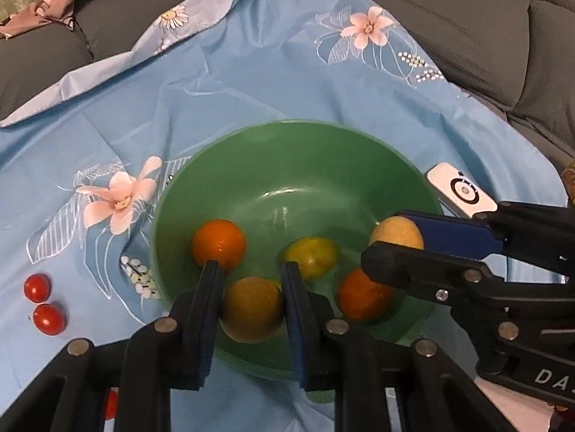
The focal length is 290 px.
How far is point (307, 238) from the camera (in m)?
0.227
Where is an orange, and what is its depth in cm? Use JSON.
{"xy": [218, 241], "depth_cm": 22.3}
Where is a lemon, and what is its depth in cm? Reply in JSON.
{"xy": [314, 254], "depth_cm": 21.6}
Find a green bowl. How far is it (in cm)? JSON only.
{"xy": [284, 180], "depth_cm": 27.9}
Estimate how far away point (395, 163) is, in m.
0.218
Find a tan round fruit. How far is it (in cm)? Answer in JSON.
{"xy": [253, 301], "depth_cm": 9.9}
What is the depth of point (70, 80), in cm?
41.9
